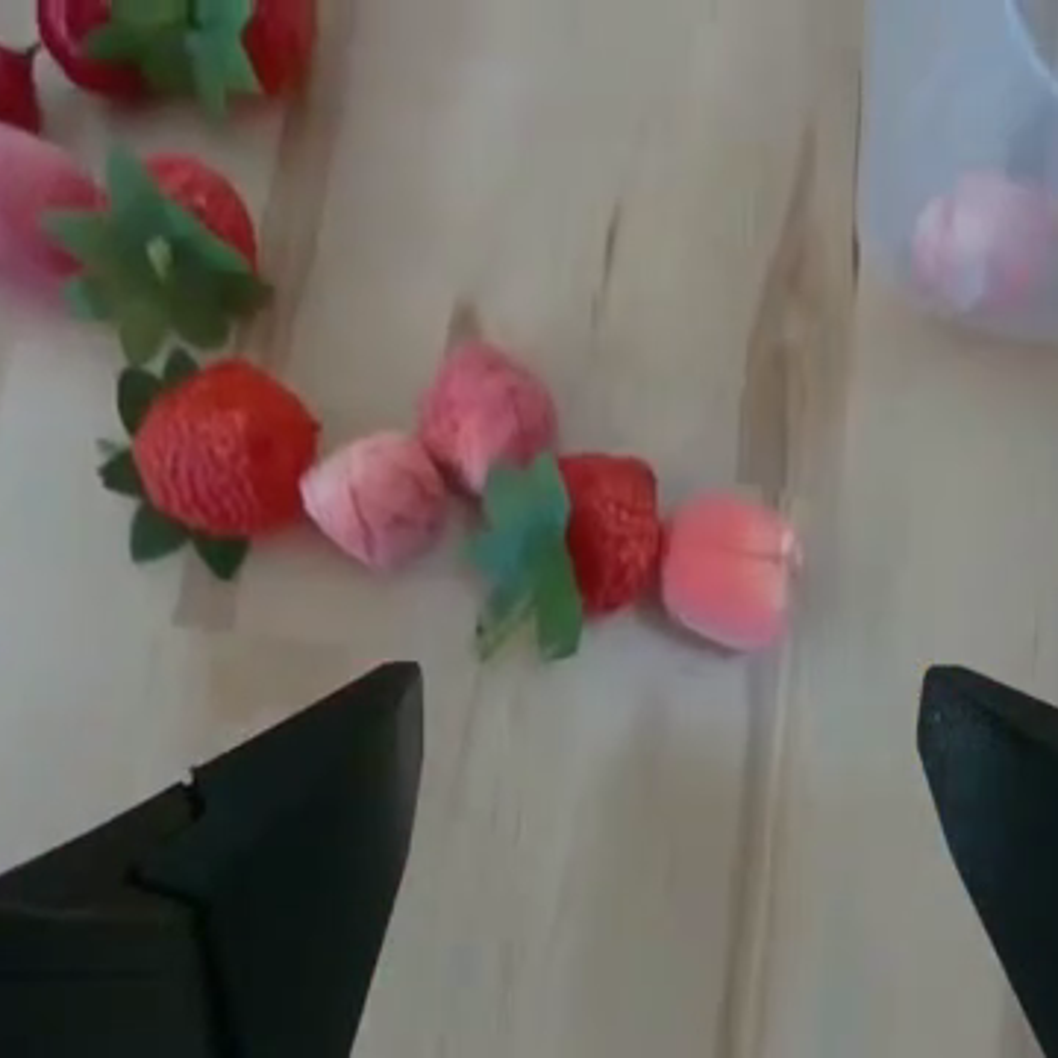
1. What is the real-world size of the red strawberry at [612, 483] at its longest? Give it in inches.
1.1
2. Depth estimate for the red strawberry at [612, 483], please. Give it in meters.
0.175
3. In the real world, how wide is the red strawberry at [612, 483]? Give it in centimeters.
1.8
